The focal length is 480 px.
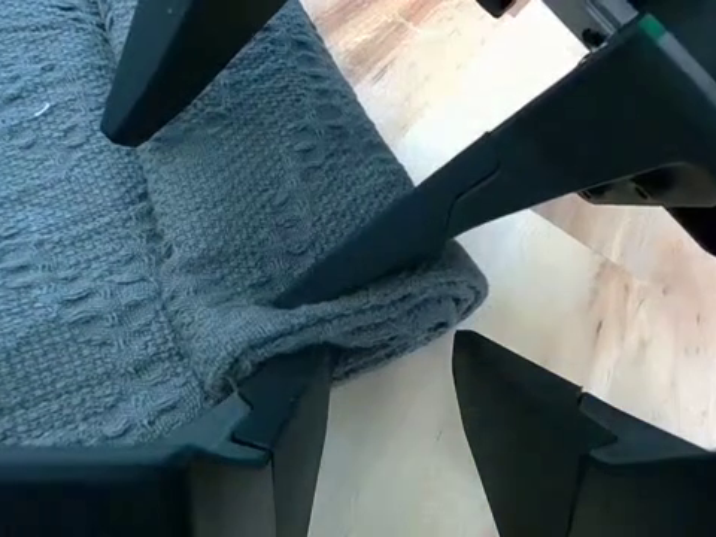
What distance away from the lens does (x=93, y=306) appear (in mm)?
109

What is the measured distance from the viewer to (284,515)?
0.205 feet

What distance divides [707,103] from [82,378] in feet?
0.41

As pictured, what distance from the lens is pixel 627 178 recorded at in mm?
91

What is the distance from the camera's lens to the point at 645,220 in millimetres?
182

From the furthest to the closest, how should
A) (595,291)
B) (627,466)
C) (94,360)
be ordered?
(595,291) → (94,360) → (627,466)

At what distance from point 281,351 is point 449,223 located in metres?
0.04

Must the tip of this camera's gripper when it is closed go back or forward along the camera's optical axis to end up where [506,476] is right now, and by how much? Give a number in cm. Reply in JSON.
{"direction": "back", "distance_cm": 3.0}

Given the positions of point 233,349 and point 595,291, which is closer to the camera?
point 233,349

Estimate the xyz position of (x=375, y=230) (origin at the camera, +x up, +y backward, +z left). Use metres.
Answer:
(0.008, -0.100, -0.004)

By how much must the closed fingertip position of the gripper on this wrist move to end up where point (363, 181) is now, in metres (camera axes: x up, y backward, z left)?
(0.041, -0.009, 0.008)

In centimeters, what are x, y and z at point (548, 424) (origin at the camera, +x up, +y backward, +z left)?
(-2.1, -6.6, -2.6)

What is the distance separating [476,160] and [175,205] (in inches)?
2.79

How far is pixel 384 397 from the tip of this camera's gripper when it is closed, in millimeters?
17

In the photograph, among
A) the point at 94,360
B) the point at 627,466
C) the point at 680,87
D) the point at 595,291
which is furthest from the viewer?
the point at 595,291

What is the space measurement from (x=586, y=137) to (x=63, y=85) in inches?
5.49

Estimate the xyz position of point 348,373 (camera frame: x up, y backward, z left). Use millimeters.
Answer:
(-24, -111, 2)

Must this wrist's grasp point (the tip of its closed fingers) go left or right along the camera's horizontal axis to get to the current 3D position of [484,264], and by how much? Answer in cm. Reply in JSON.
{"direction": "right", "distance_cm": 3.1}

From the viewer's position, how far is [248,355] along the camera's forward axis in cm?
9.7

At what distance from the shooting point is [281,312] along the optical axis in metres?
0.10

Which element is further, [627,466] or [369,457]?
[369,457]

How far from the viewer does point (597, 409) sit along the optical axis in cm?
6.9

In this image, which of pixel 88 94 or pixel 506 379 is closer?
pixel 506 379

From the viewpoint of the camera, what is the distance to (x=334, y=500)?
0.11 meters

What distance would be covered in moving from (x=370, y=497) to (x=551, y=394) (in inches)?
2.12

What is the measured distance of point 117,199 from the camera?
0.12 m

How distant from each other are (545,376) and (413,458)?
47 millimetres
